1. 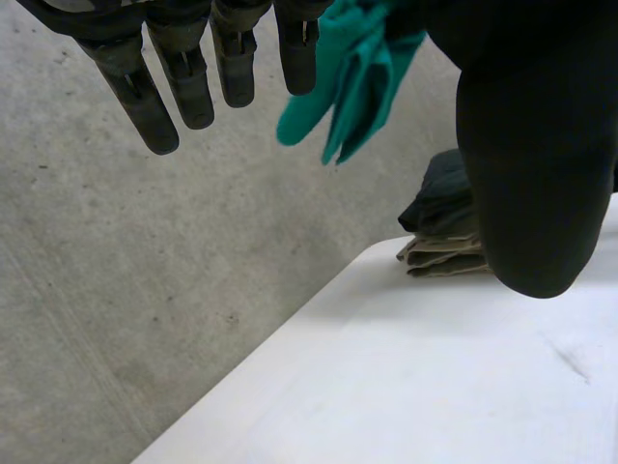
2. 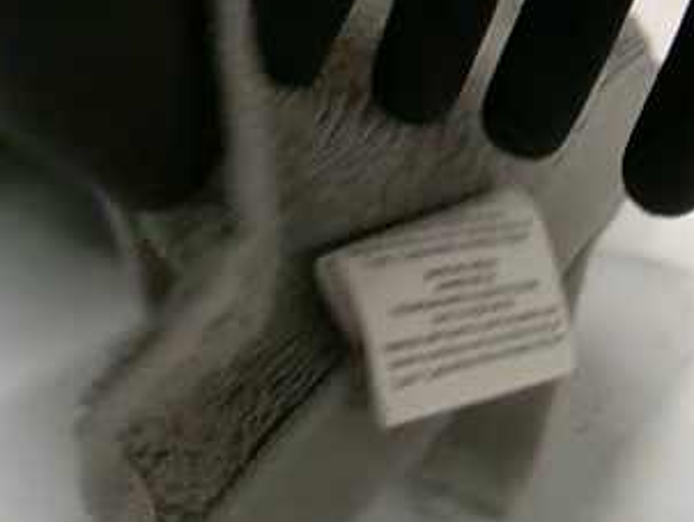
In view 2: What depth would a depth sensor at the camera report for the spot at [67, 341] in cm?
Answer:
15.8
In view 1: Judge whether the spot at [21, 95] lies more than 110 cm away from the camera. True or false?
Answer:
false
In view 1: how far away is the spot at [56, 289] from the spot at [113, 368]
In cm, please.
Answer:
13.9
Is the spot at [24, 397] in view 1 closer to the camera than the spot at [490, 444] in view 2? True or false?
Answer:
false
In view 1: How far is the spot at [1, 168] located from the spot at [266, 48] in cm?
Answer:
57.7
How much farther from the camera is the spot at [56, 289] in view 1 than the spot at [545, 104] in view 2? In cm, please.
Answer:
38.8
